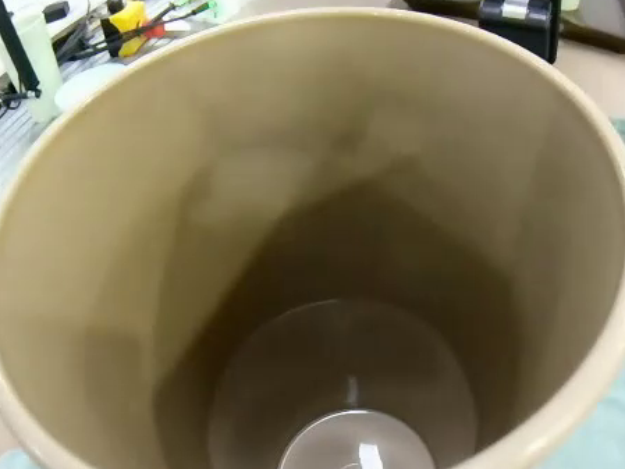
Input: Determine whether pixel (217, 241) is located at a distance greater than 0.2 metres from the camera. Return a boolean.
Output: False
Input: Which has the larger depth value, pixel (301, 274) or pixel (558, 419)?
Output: Comparing how far pixel (301, 274) and pixel (558, 419) are from the camera, the farther is pixel (301, 274).
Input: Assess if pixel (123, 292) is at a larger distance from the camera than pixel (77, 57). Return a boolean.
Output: False
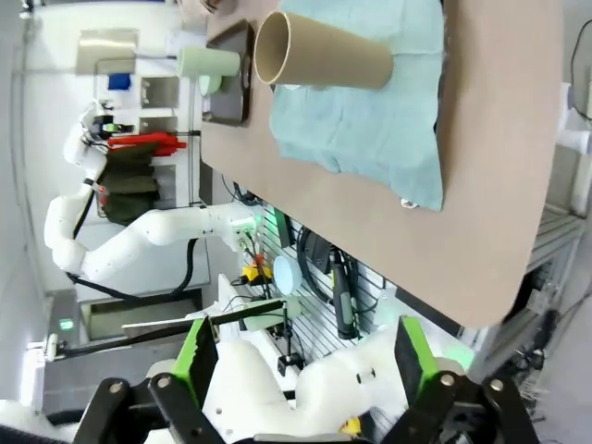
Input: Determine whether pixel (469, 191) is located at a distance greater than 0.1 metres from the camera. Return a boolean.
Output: True
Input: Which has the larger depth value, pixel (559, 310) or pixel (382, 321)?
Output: Comparing how far pixel (559, 310) and pixel (382, 321) are from the camera, the farther is pixel (559, 310).
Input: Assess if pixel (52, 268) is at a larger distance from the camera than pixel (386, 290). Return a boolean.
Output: True
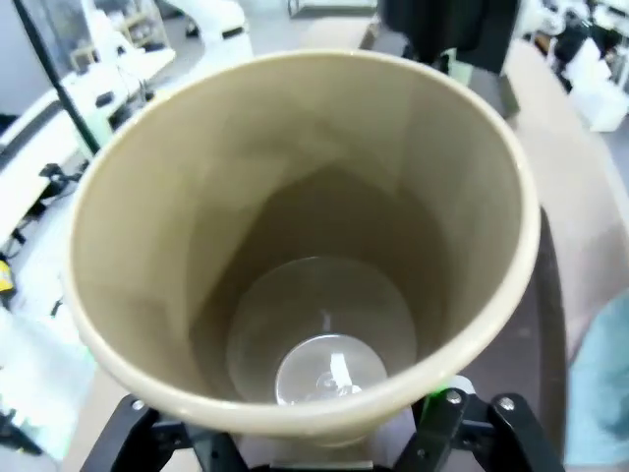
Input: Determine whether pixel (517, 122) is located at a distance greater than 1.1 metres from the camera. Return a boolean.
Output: False
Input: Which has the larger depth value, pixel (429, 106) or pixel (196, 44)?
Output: Comparing how far pixel (429, 106) and pixel (196, 44) are from the camera, the farther is pixel (196, 44).
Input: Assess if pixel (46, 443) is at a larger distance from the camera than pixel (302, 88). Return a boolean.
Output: True
